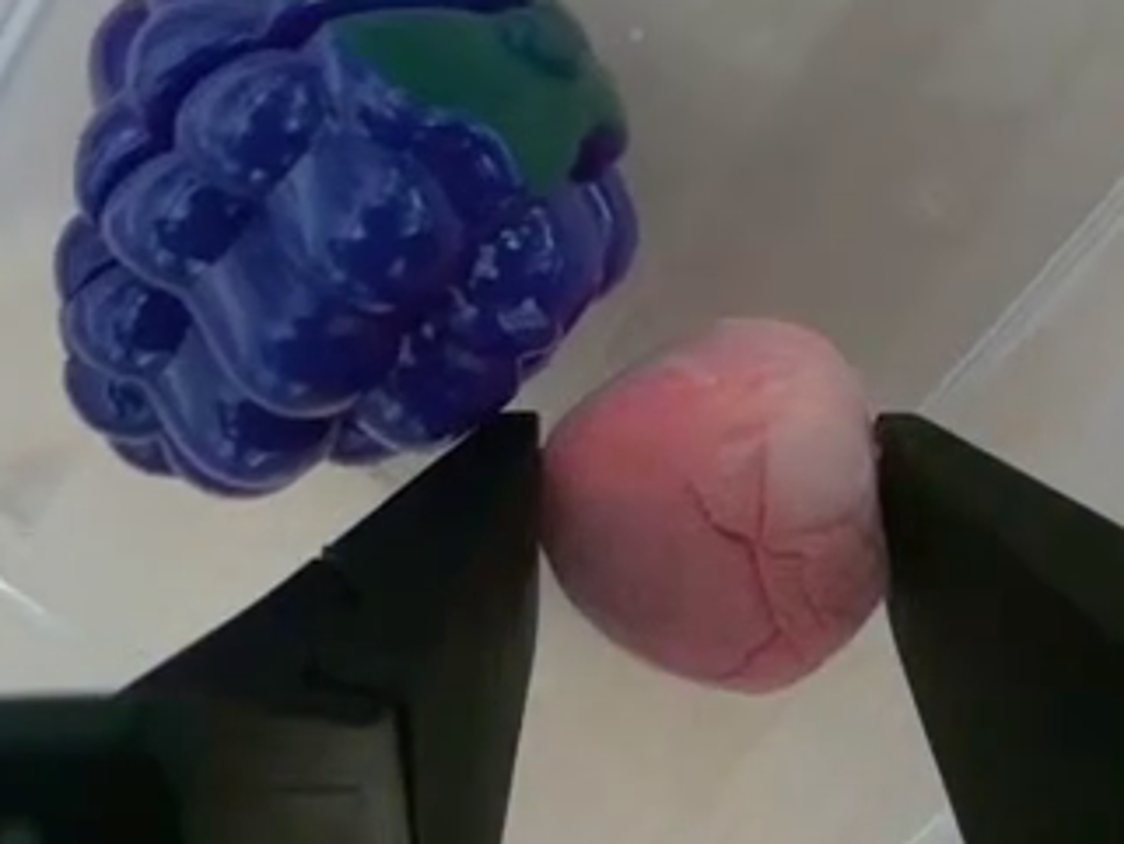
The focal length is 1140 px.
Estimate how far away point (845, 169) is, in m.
0.127
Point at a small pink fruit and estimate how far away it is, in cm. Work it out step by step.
Location: (719, 499)
Edges: (697, 334), (726, 686)
Apparent span = √((726 - 697)² + (686 - 334)²) = 353 px
Physical span ≈ 3.0 cm
Depth = focal length × physical span / apparent span = 1140 × 3.0 / 353 = 9.7 cm
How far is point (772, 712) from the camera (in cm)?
14.4
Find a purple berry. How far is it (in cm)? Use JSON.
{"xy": [334, 190], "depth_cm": 8.5}
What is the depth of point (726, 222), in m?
0.129
